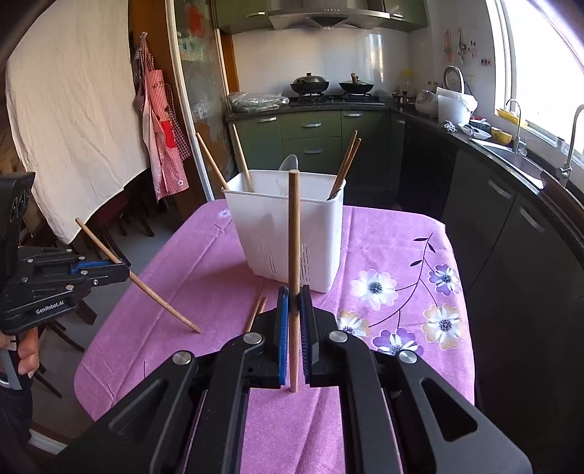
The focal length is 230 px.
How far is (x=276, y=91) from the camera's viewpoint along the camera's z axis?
177.7cm

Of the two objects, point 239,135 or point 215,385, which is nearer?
point 215,385

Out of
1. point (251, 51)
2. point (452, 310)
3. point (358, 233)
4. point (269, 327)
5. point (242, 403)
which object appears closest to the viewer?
point (242, 403)

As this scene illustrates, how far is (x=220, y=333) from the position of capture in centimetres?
28.7

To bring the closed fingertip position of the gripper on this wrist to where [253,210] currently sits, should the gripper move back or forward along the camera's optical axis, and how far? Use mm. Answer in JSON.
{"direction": "forward", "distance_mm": 135}

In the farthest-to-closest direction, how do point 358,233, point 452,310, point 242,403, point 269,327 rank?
point 358,233 → point 452,310 → point 269,327 → point 242,403

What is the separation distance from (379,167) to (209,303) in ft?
5.971

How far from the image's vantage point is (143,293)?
0.353 metres

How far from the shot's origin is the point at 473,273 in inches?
28.08

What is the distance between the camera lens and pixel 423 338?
0.239 meters

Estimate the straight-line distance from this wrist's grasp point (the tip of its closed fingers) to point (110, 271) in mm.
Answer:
167

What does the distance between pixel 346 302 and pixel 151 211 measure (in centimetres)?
239.1

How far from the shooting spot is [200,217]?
53.0 centimetres

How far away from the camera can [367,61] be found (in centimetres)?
154.4

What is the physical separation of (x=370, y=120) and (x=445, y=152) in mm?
822

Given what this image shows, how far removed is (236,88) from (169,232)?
4.913ft

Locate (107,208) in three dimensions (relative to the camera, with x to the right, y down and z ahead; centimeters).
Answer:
(-142.5, -25.4, 131.1)

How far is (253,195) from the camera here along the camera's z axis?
0.810 ft

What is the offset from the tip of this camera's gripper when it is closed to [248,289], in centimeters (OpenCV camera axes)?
(-6.6, 4.0, 21.5)

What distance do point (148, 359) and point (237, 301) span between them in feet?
0.569

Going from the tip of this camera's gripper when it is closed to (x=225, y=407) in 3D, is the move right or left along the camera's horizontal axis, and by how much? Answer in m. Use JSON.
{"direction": "left", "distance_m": 0.019}

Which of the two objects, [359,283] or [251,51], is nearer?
[359,283]

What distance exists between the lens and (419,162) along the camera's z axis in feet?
3.757

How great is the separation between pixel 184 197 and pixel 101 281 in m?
1.368

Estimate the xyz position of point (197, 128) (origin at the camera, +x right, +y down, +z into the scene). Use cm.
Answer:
(-55.9, -67.4, 115.4)

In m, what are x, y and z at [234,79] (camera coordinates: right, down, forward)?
(-0.525, -1.537, 1.693)

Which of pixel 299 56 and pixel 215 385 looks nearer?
pixel 215 385
